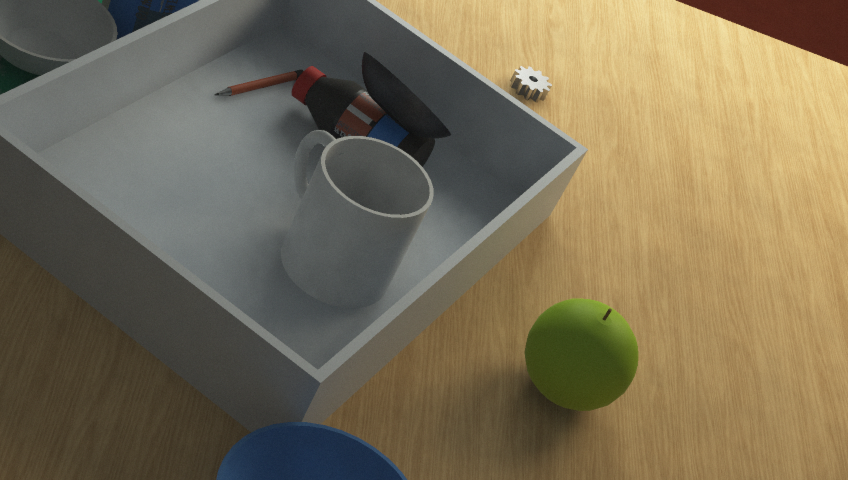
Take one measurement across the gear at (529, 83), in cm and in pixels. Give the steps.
Actual span ≈ 3.6 cm
Endpoints: (512, 75), (547, 92)
Apparent span = sqrt((547 - 512)^2 + (92 - 75)^2) = 39 px
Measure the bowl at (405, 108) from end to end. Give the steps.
Actual span ≈ 7.8 cm
Endpoints: (362, 65), (434, 137)
Apparent span = sqrt((434 - 362)^2 + (137 - 65)^2) = 102 px
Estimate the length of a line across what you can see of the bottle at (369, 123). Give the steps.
Actual span ≈ 12.4 cm
Endpoints: (295, 82), (428, 157)
Apparent span = sqrt((428 - 295)^2 + (157 - 82)^2) = 153 px
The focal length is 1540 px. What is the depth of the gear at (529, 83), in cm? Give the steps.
Distance from the camera = focal length * actual span / apparent span = 1540 * 3.6 / 39 = 142.2 cm
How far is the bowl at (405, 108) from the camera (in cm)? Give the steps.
Distance from the camera = focal length * actual span / apparent span = 1540 * 7.8 / 102 = 117.8 cm
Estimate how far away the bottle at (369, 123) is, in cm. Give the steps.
Distance from the camera = focal length * actual span / apparent span = 1540 * 12.4 / 153 = 124.8 cm
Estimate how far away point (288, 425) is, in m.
0.964
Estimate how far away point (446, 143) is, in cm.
131.7
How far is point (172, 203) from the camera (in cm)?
113.1
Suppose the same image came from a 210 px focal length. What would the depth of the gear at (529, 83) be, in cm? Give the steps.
Distance from the camera = focal length * actual span / apparent span = 210 * 3.6 / 39 = 19.4 cm
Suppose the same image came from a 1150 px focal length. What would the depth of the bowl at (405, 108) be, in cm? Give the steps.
Distance from the camera = focal length * actual span / apparent span = 1150 * 7.8 / 102 = 87.9 cm
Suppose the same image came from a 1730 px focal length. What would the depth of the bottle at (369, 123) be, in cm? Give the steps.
Distance from the camera = focal length * actual span / apparent span = 1730 * 12.4 / 153 = 140.2 cm
